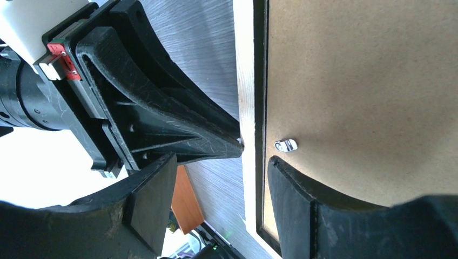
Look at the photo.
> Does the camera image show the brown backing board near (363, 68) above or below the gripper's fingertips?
above
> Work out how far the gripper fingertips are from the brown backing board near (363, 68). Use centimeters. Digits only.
9.2
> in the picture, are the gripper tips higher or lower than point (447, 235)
higher
